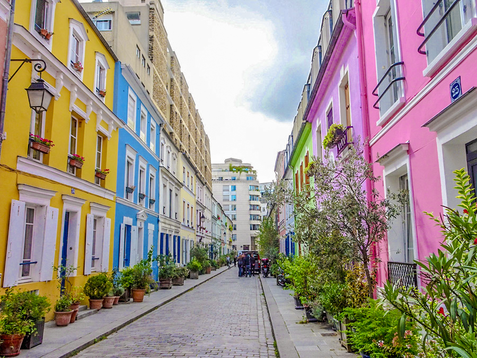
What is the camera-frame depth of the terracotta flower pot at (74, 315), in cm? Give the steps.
Edge pixels: (76, 308), (72, 323)
Actual size parallel to the image plane ≈ 37.6 cm
Apparent size = √((76 - 72)² + (323 - 308)²) = 16 px
Focal length ≈ 400 px
Depth = focal length × actual size / apparent size = 400 × 37.6 / 16 = 940.0 cm
